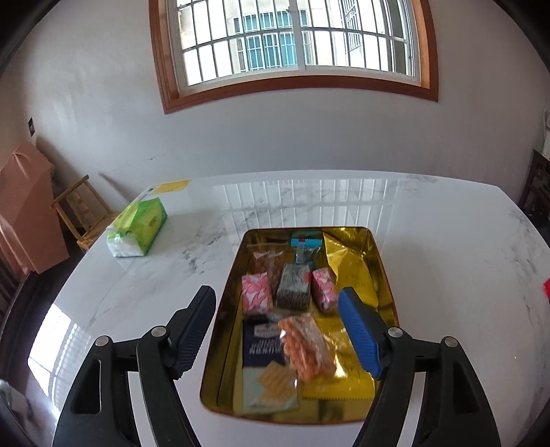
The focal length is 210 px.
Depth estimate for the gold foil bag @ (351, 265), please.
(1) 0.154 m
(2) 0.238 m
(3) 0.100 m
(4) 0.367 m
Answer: (2) 0.238 m
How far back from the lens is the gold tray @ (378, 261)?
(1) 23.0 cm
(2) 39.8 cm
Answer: (1) 23.0 cm
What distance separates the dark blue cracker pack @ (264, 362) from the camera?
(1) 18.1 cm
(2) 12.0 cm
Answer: (1) 18.1 cm
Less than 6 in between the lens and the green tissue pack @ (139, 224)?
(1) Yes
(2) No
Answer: (2) No
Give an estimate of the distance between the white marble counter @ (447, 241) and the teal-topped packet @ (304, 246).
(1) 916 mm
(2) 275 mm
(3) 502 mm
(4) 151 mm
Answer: (2) 275 mm
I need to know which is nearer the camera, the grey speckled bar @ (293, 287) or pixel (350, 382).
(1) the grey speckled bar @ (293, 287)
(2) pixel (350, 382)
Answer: (2) pixel (350, 382)
